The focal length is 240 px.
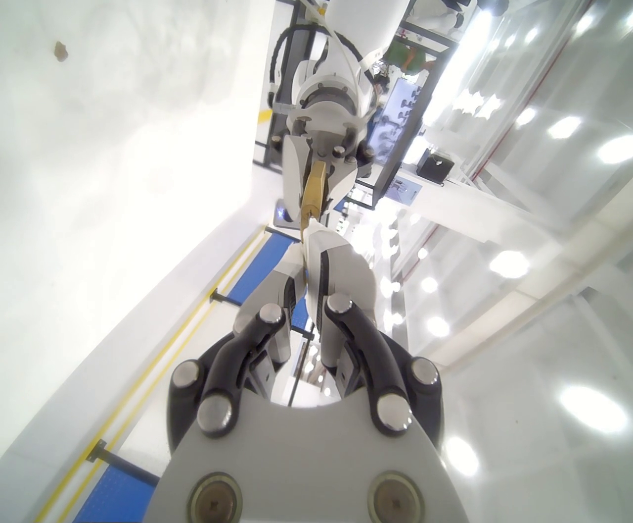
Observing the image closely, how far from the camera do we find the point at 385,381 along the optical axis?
6.5 centimetres

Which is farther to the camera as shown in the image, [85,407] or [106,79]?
[85,407]

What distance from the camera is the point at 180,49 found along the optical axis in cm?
27.7

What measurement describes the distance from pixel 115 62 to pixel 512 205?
15.903 ft

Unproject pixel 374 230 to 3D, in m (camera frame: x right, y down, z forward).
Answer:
(1.516, -0.511, 5.714)

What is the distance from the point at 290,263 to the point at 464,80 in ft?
19.906

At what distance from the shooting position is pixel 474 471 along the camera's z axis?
322.1 cm

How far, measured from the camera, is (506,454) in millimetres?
2957

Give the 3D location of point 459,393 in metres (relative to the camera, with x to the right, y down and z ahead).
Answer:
(2.566, 2.455, 3.951)

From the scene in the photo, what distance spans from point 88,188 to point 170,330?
2088mm

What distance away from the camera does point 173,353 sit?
2.111m

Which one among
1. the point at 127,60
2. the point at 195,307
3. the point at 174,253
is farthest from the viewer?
the point at 195,307

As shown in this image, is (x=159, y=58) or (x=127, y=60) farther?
(x=159, y=58)

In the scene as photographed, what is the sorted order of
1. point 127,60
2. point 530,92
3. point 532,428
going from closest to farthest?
point 127,60
point 532,428
point 530,92

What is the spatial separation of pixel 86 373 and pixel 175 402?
5.595ft

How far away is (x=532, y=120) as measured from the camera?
3.626 m

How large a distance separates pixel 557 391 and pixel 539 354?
497mm

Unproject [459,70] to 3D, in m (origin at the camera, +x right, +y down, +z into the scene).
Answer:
(2.708, -3.314, 4.089)

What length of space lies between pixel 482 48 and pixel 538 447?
6.280 meters

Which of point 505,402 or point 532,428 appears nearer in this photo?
point 532,428

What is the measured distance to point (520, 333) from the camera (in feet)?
11.211

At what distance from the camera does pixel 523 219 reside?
354.3 centimetres

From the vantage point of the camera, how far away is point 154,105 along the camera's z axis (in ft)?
0.906
